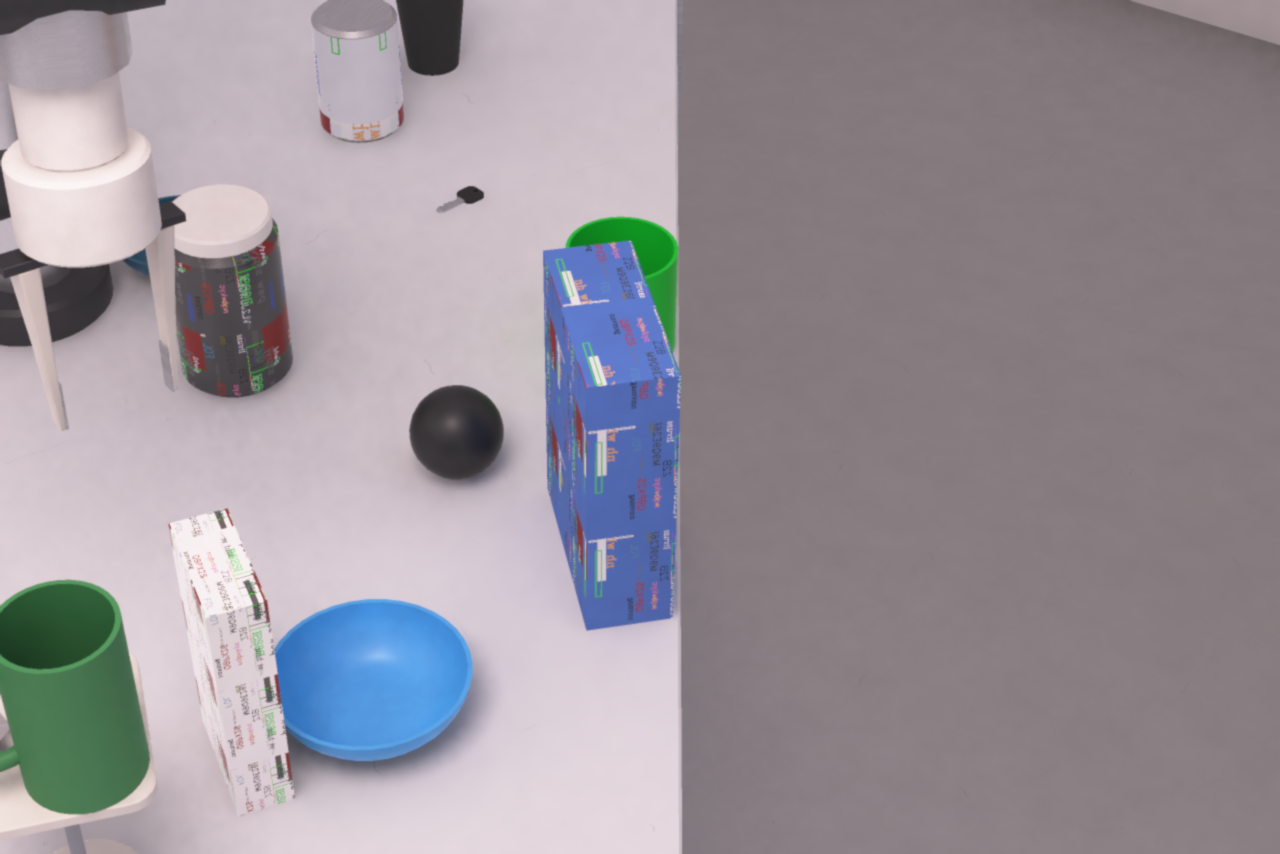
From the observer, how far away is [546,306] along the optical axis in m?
1.375

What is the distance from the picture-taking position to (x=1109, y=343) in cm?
293.6

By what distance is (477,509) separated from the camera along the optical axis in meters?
1.473

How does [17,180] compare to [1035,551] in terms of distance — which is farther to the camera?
[1035,551]

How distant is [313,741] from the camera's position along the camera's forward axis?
4.116 ft

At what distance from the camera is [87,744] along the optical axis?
1054mm

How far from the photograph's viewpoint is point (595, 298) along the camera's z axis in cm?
131.7

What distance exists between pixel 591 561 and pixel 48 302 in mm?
524

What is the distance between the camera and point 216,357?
1.534 m

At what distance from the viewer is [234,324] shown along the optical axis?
1.516 m

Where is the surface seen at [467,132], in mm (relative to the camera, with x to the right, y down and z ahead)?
(-154, -262, 1857)

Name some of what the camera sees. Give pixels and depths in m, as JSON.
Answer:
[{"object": "can", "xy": [358, 69], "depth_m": 1.790}, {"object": "bowl", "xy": [371, 678], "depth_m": 1.341}]

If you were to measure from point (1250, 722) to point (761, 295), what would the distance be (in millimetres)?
971

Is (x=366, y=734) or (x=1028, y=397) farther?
(x=1028, y=397)

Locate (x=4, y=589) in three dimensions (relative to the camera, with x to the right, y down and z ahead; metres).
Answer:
(-0.428, 0.109, 1.405)

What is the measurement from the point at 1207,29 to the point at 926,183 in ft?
2.421

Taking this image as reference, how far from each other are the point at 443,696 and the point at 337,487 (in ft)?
0.754

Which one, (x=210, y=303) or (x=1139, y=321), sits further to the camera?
(x=1139, y=321)
